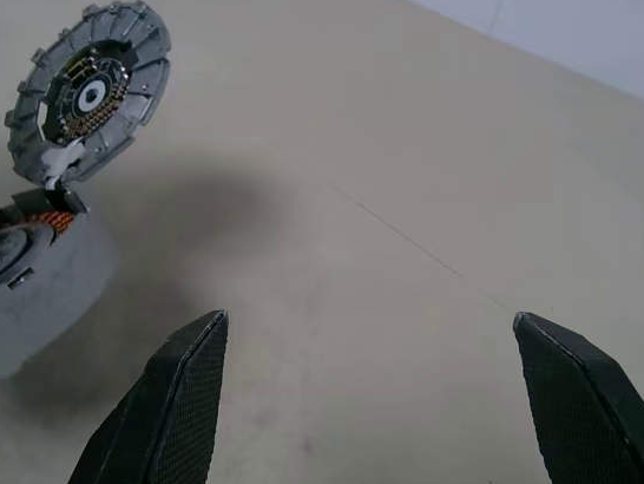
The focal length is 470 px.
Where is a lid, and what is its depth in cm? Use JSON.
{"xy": [94, 87], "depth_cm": 16.8}
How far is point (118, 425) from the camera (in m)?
0.07
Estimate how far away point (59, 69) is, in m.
0.17
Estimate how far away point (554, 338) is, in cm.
8.8
